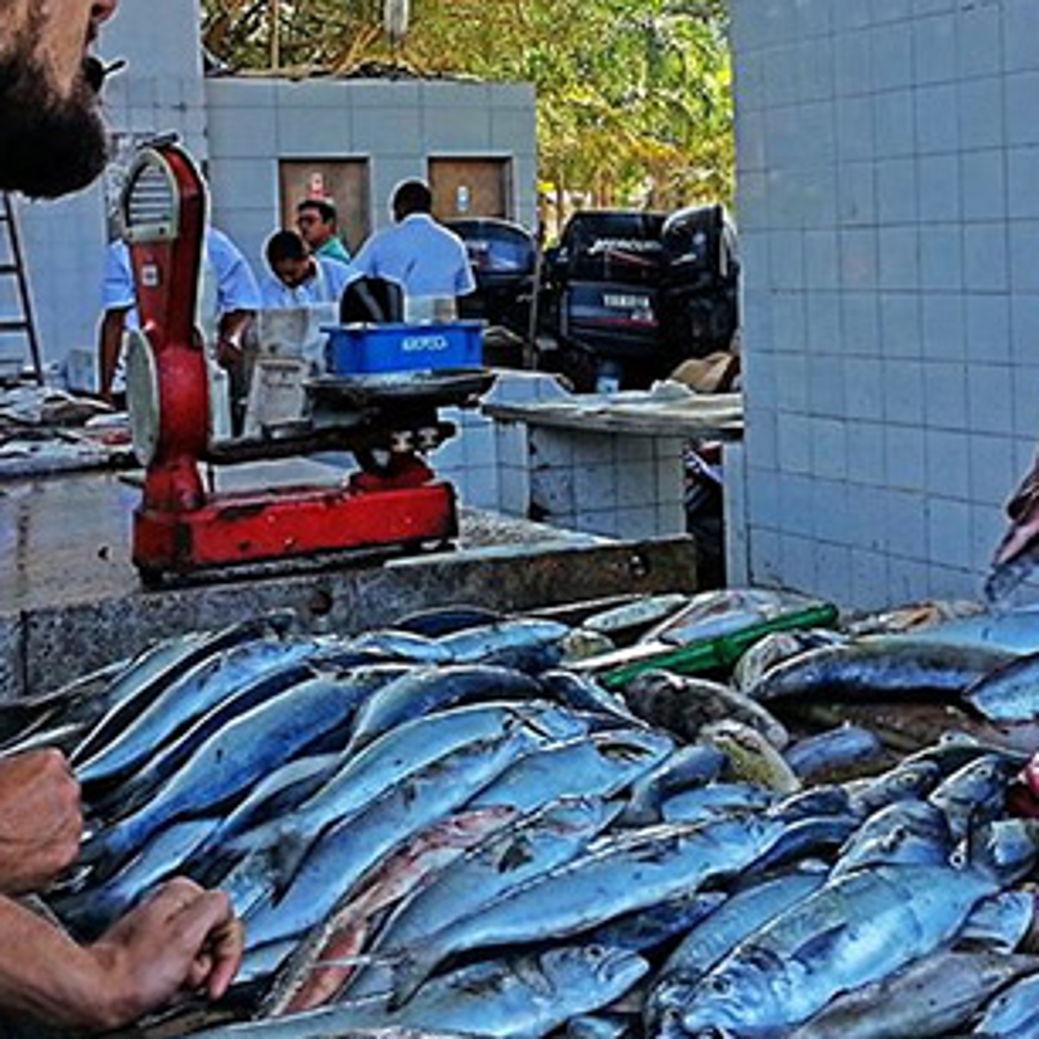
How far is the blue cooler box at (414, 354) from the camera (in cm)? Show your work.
Edge pixels: (325, 352), (484, 348)
Physical size ≈ 36.8 cm
Size in pixels = √((484 - 325)² + (352 - 348)²) = 159 px
Focal length ≈ 1830 px
Distance from the camera = focal length × physical size / size in pixels = 1830 × 36.8 / 159 = 423.5 cm
